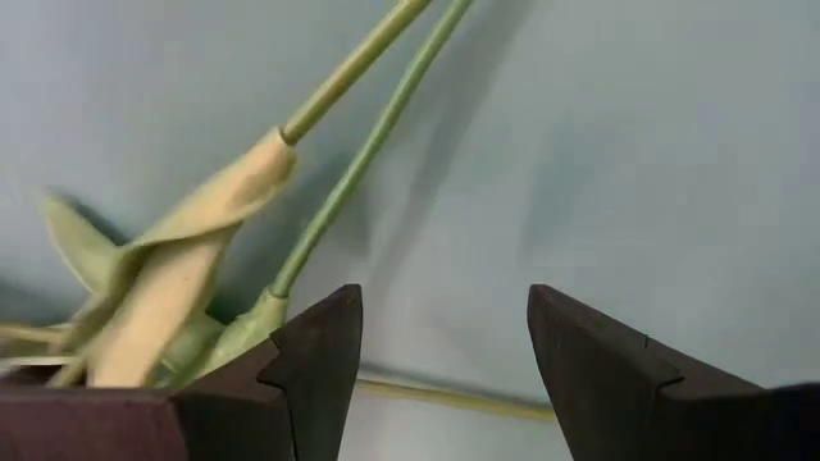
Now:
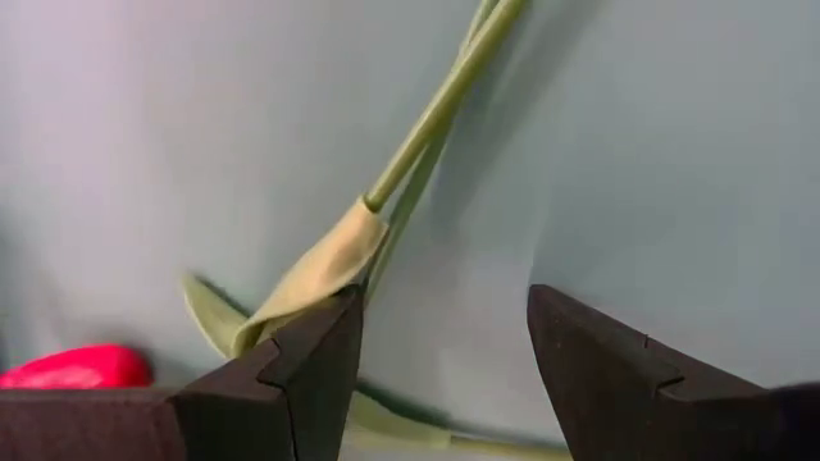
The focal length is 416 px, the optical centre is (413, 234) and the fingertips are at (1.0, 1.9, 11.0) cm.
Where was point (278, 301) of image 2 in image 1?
[172, 228]
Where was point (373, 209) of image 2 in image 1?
[289, 141]
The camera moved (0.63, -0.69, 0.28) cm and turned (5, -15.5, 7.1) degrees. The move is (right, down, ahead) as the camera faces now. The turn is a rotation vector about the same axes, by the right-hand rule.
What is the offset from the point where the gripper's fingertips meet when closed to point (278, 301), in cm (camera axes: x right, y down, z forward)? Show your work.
In image 1: (172, 228)
Lens distortion: small
Corrected for the turn = (172, 228) rotated by (-5, 15.5, -7.1) degrees = (307, 284)
Disparity in x = 307 - 278 = 29 px
Pixels from centre = 307 - 413 = -106 px
Depth = (focal length * move right - pixels from centre * move ahead) / disparity = (416 * 0.63 - (-106) * 0.28) / 29 = (262.08 - (-29.68)) / 29 = 291.76 / 29 = 10.1 cm
Right of the camera = (x - centre x) * depth / focal length = (278 - 413) * 10.1 / 416 = -3.3 cm
Down from the camera = (y - centre y) * depth / focal length = (301 - 234) * 10.1 / 416 = 1.6 cm
Offset = (right, down, depth) - fingertips = (-3.3, 1.6, 10.1) - (1.0, 1.9, 11.0) = (-4.3, -0.3, -0.9) cm
Would closing now pinch that exact spot? maybe
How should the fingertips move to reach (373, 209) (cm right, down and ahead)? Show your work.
In image 1: (289, 141)
Lens distortion: small
Corrected for the turn = (289, 141) rotated by (-5, 15.5, -7.1) degrees = (398, 190)
Disparity in x = 398 - 373 = 25 px
Pixels from centre = 398 - 413 = -15 px
Depth = (focal length * move right - pixels from centre * move ahead) / disparity = (416 * 0.63 - (-15) * 0.28) / 25 = (262.08 - (-4.2)) / 25 = 266.28 / 25 = 10.7 cm
Right of the camera = (x - centre x) * depth / focal length = (373 - 413) * 10.7 / 416 = -1.0 cm
Down from the camera = (y - centre y) * depth / focal length = (209 - 234) * 10.7 / 416 = -0.6 cm
Offset = (right, down, depth) - fingertips = (-1.0, -0.6, 10.7) - (1.0, 1.9, 11.0) = (-2.0, -2.5, -0.3) cm
Would closing now pinch that exact spot? no
